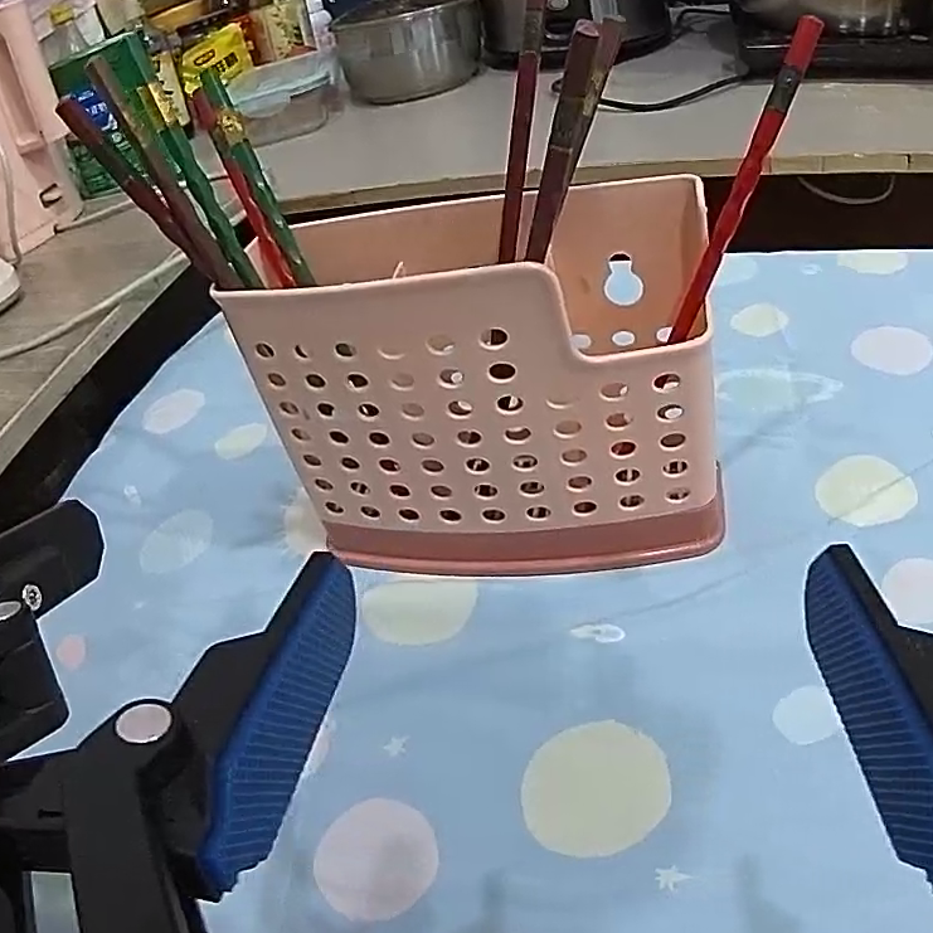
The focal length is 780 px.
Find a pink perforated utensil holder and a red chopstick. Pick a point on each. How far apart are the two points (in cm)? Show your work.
Pink perforated utensil holder: pixel (466, 416), depth ≈ 28.5 cm
Red chopstick: pixel (802, 47), depth ≈ 25.8 cm
Gap in the image plane ≈ 18.1 cm
Depth gap = 28.5 − 25.8 = 2.7 cm
Straight-line distance = √(gap in the image plane² + depth gap²) = √(18.1² + 2.7²) = 18.3 cm
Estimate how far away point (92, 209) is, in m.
0.687
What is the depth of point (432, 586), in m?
0.326
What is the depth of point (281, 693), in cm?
8.1
